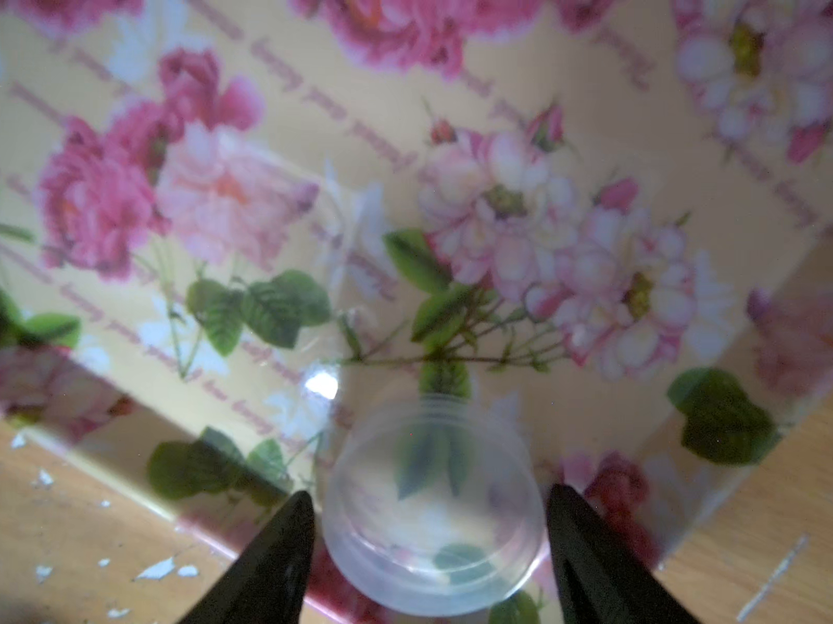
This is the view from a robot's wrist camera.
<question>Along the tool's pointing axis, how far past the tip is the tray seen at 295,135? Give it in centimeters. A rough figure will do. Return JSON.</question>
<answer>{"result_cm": 2}</answer>
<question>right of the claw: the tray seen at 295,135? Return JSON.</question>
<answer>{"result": false}</answer>
